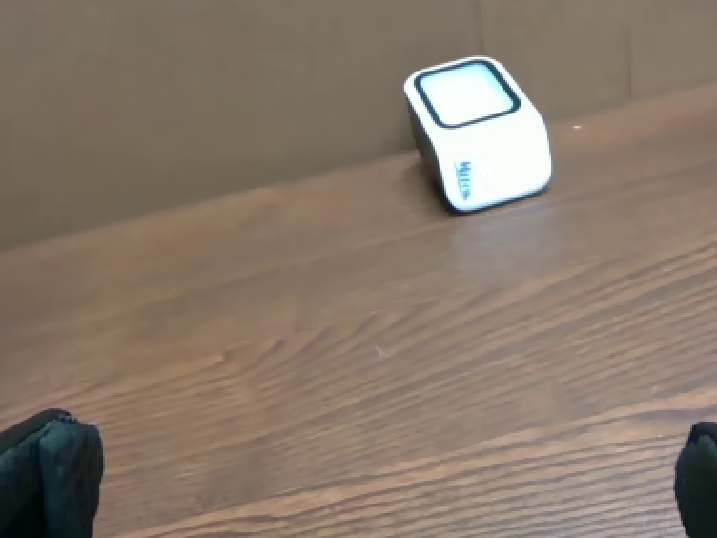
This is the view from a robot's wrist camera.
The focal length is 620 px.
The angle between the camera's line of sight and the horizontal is 32°.
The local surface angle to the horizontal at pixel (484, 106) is 17°.
